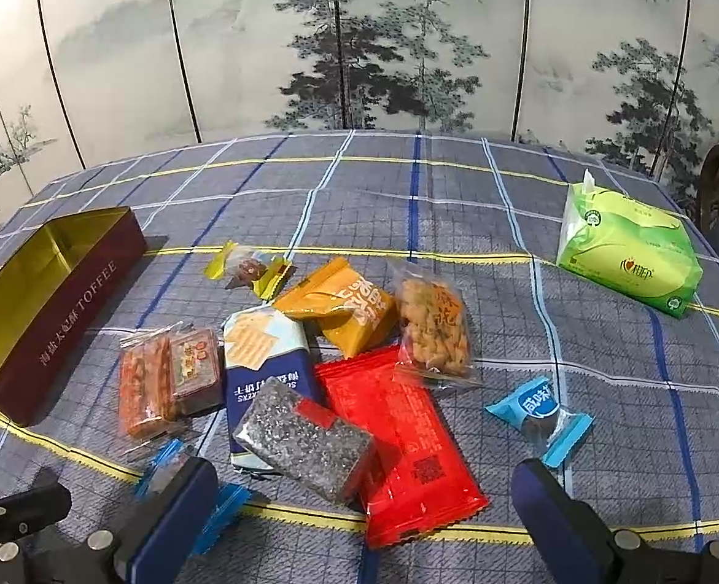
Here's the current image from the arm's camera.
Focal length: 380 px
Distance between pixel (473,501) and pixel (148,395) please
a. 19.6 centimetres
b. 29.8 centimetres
a
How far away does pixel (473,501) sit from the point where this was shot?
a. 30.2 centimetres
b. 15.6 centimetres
b
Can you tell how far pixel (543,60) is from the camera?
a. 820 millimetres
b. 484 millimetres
a
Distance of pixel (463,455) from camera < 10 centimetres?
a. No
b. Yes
a
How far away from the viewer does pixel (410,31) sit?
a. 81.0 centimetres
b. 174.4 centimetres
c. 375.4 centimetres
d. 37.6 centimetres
a
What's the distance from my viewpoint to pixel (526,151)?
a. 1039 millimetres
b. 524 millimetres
b
